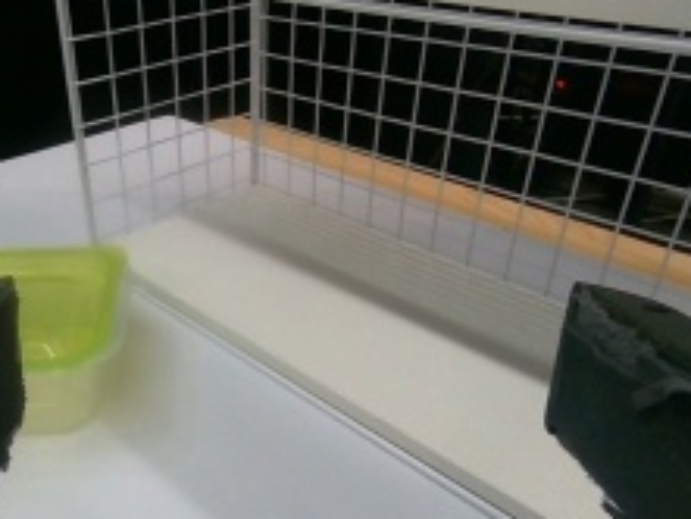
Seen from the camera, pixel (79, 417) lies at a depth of 304 millimeters.
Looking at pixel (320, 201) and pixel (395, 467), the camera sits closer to pixel (395, 467).
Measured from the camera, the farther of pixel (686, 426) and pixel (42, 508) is pixel (42, 508).
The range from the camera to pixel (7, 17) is 882 millimeters.
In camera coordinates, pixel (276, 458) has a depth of 305 millimeters.
